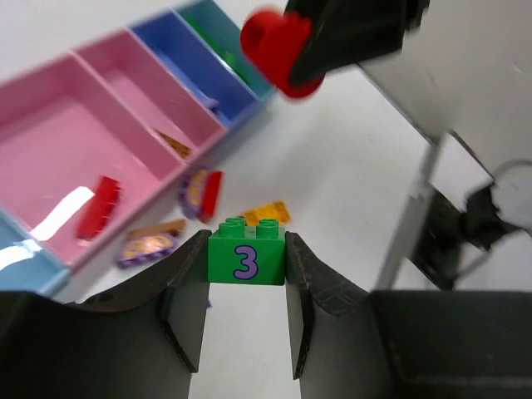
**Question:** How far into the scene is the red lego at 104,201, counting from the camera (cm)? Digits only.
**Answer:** 33.8

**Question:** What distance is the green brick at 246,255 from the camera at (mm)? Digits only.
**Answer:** 132

